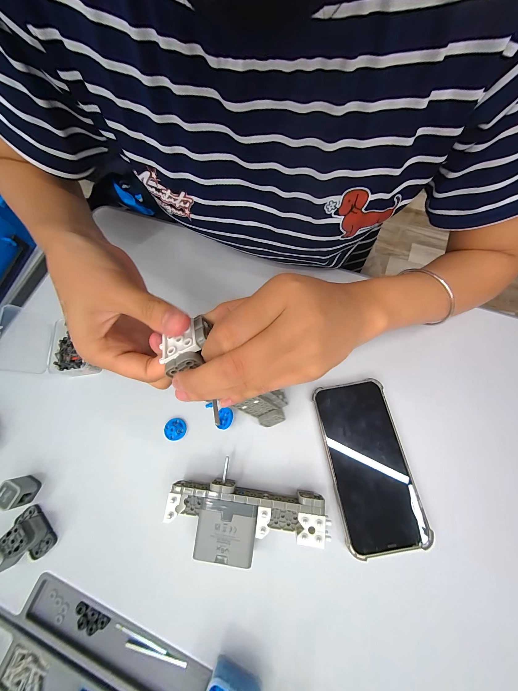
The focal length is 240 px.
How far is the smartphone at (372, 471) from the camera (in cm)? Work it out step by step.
Opposite edges: (352, 382), (392, 553)
True size across the view ≈ 18.7 cm
Apparent size = √((392 − 352)² + (553 − 382)²) = 176 px
Depth = focal length × true size ÷ apparent size = 240 × 18.7 ÷ 176 = 25.5 cm
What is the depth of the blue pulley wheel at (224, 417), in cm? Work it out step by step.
Opposite edges: (225, 407), (225, 430)
True size across the view ≈ 2.6 cm
Apparent size = 430 − 407 = 23 px
Depth = focal length × true size ÷ apparent size = 240 × 2.6 ÷ 23 = 27.1 cm
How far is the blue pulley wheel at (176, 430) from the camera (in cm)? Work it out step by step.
Opposite edges: (174, 417), (174, 441)
True size across the view ≈ 2.8 cm
Apparent size = 441 − 417 = 24 px
Depth = focal length × true size ÷ apparent size = 240 × 2.8 ÷ 24 = 28.0 cm
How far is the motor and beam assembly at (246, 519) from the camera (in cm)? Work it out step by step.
Opposite edges: (171, 485), (323, 548)
True size across the view ≈ 16.3 cm
Apparent size = √((323 − 171)² + (548 − 485)²) = 165 px
Depth = focal length × true size ÷ apparent size = 240 × 16.3 ÷ 165 = 23.7 cm
